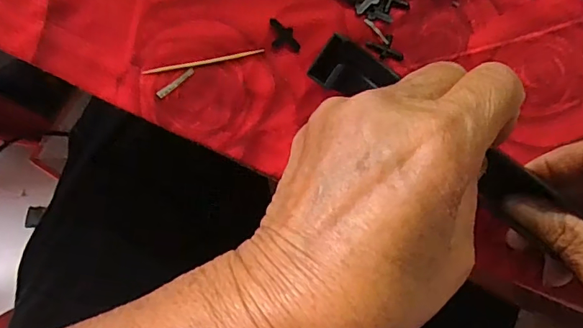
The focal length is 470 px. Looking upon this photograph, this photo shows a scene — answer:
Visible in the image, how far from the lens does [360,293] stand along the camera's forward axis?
14.6 cm

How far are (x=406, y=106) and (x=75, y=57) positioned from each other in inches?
6.90

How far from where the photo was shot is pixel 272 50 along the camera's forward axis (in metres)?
0.248

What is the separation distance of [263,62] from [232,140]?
0.149ft

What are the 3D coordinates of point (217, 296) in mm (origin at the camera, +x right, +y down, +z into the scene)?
(-25, 44, 156)

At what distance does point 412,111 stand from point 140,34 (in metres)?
0.158

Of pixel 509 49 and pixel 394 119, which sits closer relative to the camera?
pixel 394 119

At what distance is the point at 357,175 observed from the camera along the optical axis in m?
0.151

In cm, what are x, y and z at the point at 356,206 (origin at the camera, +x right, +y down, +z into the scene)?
(2.1, 1.4, 15.0)

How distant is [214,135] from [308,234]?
0.105 metres

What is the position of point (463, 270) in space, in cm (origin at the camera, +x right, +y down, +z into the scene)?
(6.4, 4.0, 17.4)

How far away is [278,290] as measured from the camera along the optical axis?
0.494 feet

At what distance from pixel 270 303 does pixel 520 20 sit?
0.215 metres

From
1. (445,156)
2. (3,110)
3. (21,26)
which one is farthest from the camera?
(3,110)

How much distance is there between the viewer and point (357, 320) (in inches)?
5.76

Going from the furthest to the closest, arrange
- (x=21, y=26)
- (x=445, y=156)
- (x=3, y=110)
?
1. (x=3, y=110)
2. (x=21, y=26)
3. (x=445, y=156)

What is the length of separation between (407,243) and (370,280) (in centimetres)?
1.6

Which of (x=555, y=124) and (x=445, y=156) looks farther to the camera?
(x=555, y=124)

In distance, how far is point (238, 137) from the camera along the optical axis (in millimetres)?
242

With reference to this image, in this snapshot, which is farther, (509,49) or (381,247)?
(509,49)

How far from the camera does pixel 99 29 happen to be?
243 mm

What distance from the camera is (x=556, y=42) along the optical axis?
26.2 cm

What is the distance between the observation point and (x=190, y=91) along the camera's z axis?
244 mm
